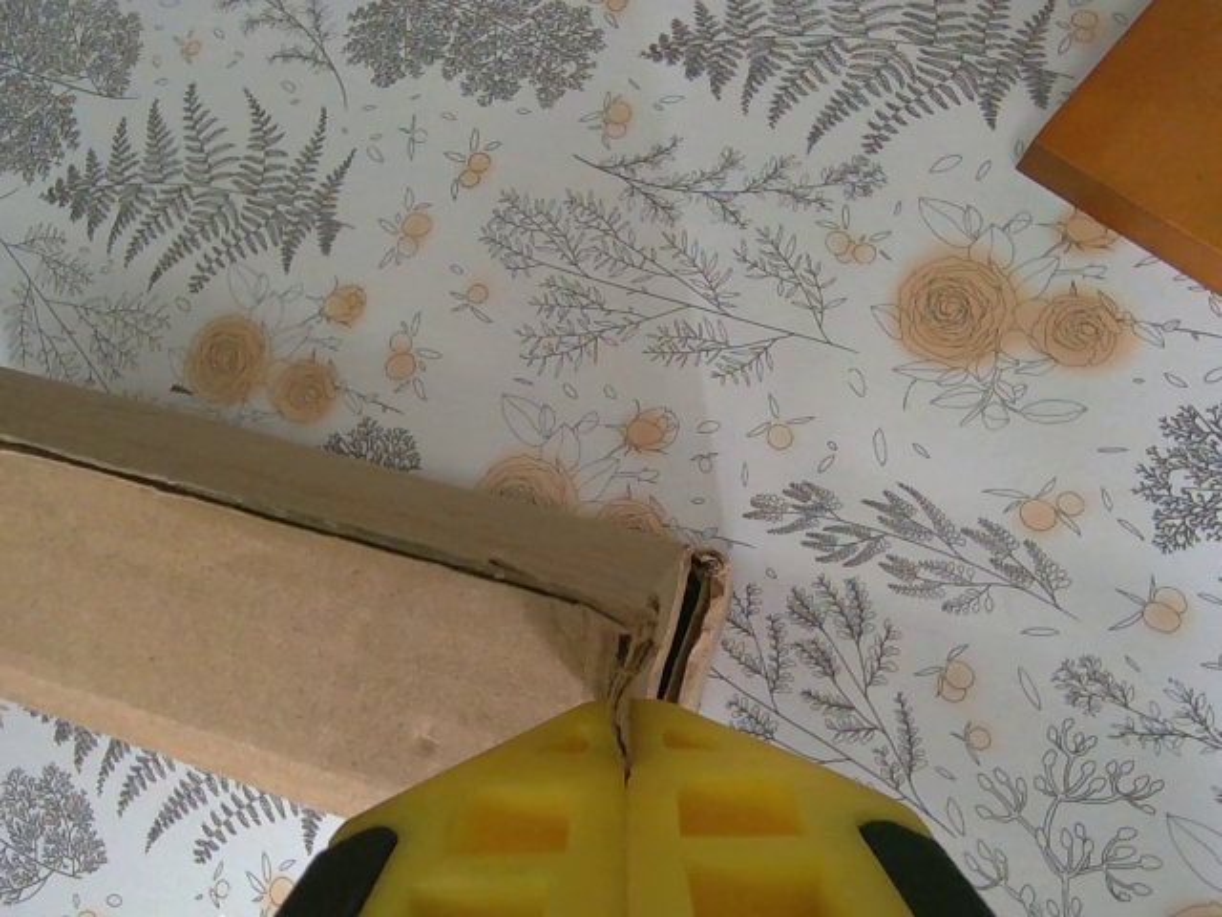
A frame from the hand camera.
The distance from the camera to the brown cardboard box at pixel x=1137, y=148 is 10 inches.
